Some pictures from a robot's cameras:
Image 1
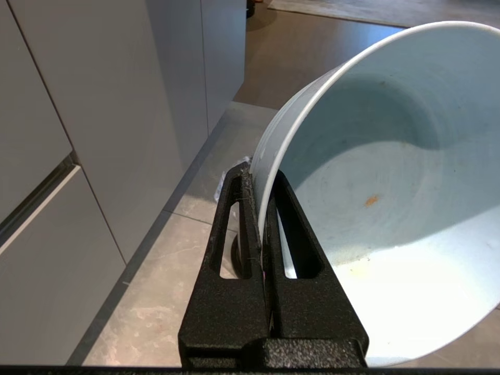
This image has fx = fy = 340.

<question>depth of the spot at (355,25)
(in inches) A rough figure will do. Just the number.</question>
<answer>76</answer>
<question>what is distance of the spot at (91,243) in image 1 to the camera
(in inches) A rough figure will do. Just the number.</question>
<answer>23</answer>
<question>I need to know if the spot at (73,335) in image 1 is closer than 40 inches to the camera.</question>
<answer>Yep</answer>
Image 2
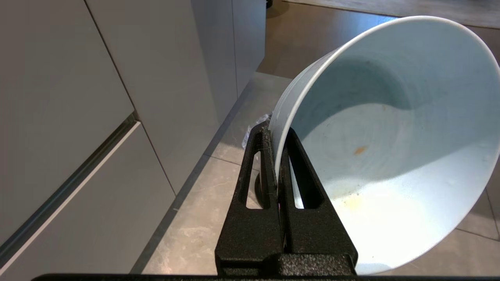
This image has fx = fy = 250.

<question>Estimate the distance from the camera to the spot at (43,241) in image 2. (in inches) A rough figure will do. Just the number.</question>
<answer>15</answer>
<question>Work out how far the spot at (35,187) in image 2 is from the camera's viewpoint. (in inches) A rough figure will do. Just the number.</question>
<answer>14</answer>
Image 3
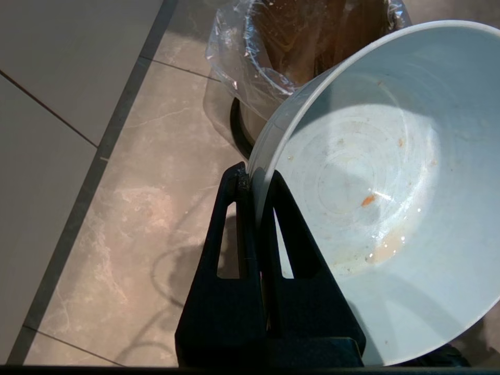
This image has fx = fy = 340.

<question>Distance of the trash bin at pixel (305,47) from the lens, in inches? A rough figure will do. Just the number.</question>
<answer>22</answer>
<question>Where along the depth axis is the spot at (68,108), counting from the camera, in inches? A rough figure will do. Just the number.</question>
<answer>18</answer>
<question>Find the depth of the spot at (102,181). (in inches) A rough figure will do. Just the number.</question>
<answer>27</answer>
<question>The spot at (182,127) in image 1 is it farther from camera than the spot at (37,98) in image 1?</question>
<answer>Yep</answer>
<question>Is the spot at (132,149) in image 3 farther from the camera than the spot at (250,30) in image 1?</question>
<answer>Nope</answer>
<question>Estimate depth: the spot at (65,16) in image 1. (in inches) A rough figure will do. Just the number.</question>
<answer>16</answer>
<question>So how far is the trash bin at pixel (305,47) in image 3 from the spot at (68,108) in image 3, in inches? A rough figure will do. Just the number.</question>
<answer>15</answer>
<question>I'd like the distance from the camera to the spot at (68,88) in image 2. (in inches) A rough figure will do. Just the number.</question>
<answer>14</answer>
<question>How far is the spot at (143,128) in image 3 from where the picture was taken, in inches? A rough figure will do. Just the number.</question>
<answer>28</answer>
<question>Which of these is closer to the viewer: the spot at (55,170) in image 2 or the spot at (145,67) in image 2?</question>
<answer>spot at (55,170) in image 2</answer>
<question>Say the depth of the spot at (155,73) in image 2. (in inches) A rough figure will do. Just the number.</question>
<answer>21</answer>
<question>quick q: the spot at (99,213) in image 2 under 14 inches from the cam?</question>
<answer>Nope</answer>
